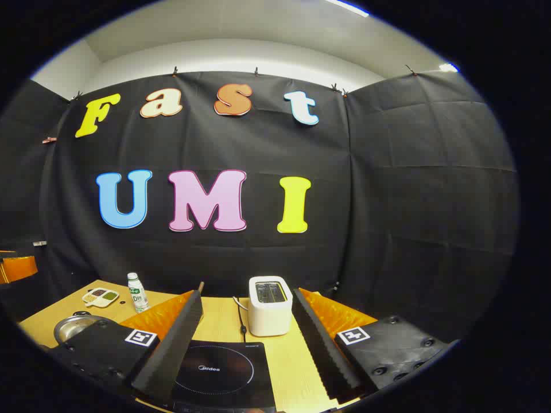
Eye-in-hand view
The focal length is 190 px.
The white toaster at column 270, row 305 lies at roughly 44 cm from the camera.
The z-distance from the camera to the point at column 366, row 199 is 95 cm.
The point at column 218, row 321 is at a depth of 52 cm.
